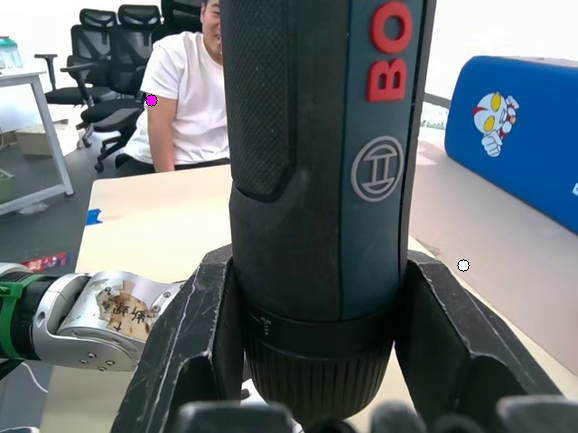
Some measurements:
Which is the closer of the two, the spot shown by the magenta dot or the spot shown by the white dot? the spot shown by the white dot
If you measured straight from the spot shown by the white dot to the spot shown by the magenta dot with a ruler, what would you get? 102.0 cm
